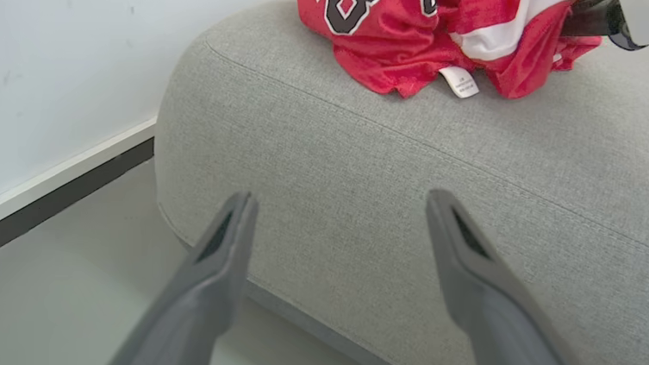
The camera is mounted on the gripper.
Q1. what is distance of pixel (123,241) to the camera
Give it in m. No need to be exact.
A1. Depth: 0.58 metres.

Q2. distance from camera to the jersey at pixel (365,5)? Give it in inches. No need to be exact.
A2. Approximately 13 inches.

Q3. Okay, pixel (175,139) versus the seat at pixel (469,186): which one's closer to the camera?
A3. The seat at pixel (469,186), it seems.

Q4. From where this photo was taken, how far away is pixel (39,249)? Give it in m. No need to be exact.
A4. Maybe 0.54 metres.

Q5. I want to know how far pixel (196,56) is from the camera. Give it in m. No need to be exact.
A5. It's 0.39 metres away.

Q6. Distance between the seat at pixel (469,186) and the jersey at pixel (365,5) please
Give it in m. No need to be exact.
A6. 0.16 metres or so.

